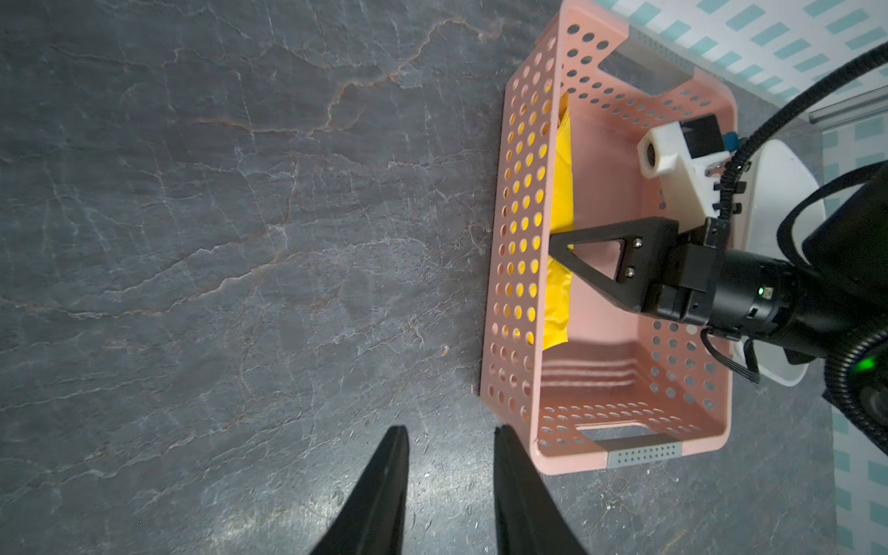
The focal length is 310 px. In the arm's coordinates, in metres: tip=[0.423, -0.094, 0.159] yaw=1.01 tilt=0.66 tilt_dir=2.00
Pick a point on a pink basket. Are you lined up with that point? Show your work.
Pink basket: pixel (633, 371)
Going straight down, the gripper lands at: (367, 357)
Offset right in the picture ≈ 0.283 m
Offset up in the picture ≈ -0.035 m
Picture right, in the arm's axes = (cos(yaw), sin(yaw)) = (cos(1.01), sin(1.01)) = (0.532, 0.847)
Picture up, in the arm's axes = (-sin(yaw), cos(yaw)) = (-0.847, 0.532)
Move = offset right · picture right + offset up · picture up = 0.283 · (0.532, 0.847) + (-0.035) · (-0.847, 0.532) = (0.180, 0.221) m
Target = tip + move = (0.423, -0.094) + (0.180, 0.221) = (0.603, 0.127) m
Distance to move = √(0.180² + 0.221²) = 0.285 m
Lined up (within 0.02 m)? 0.285 ≥ 0.02, so no
